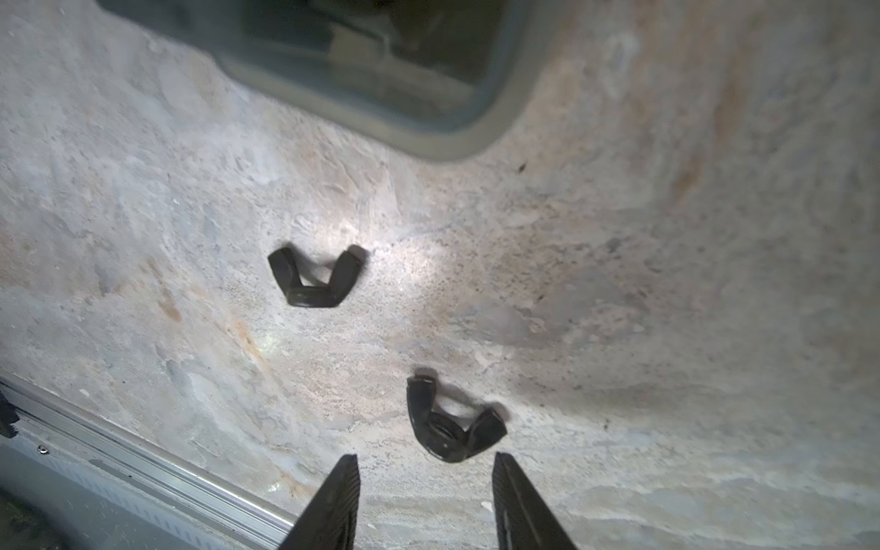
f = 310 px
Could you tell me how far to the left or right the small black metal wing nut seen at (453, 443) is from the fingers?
Right: 10 mm.
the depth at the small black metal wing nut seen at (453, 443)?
123 mm.
